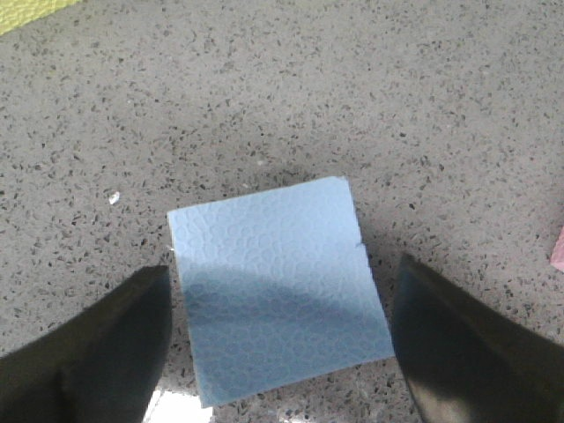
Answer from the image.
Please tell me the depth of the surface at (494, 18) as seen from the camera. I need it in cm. I'd say 23.5 centimeters.
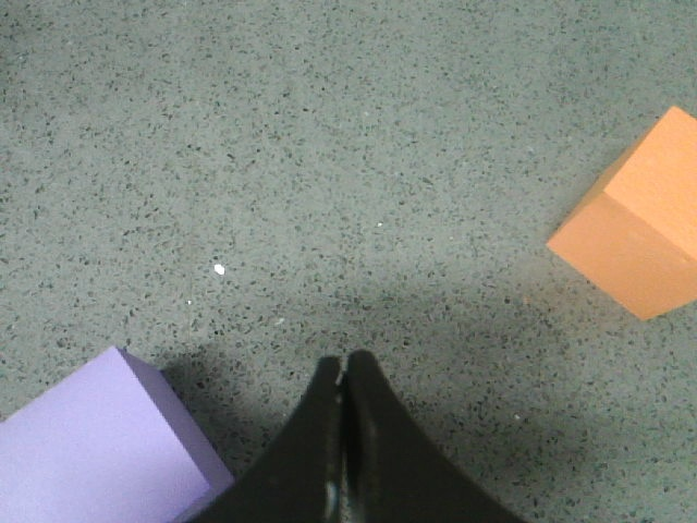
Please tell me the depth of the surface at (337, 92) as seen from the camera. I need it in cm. I'd say 30.4 centimeters.
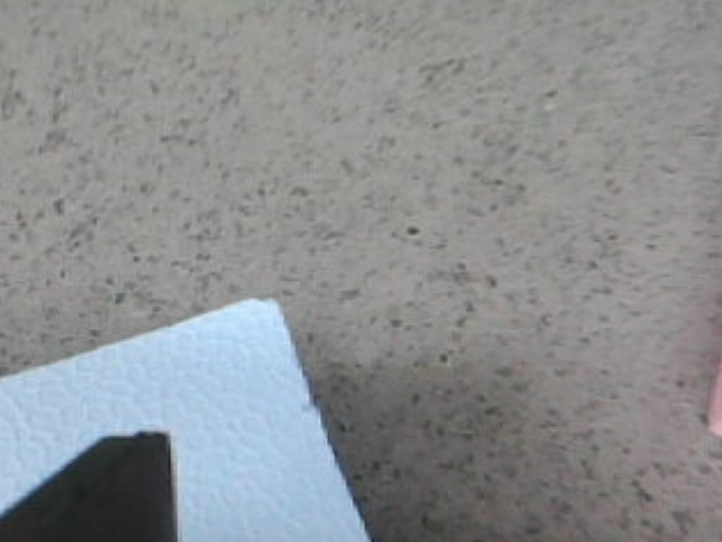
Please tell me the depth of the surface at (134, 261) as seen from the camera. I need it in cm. I'd say 28.3 centimeters.
